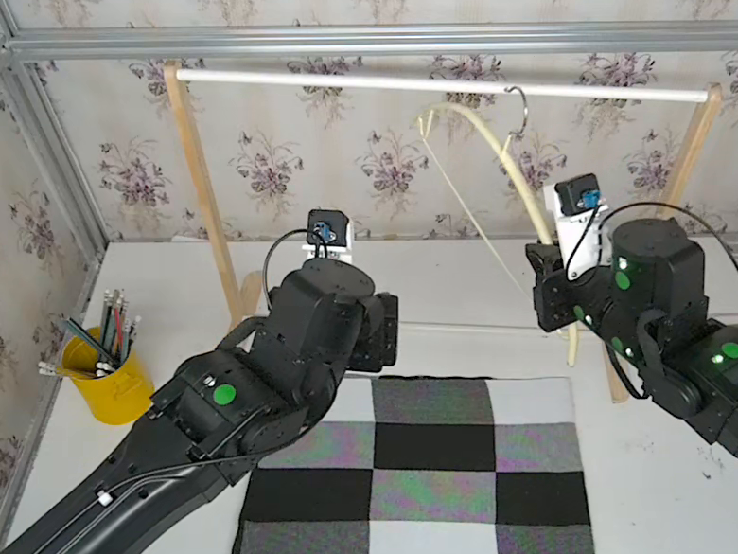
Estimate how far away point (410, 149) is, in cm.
114.9
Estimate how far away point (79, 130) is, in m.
1.11
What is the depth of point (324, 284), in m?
0.49
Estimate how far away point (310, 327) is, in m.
0.48
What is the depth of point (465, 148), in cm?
114.2
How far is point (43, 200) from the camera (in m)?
1.10
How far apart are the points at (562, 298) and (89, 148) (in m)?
0.85
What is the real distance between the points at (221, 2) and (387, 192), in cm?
40.1
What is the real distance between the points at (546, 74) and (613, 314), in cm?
57.7
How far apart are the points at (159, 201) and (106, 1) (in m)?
0.35
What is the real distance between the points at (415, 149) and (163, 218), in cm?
47.1
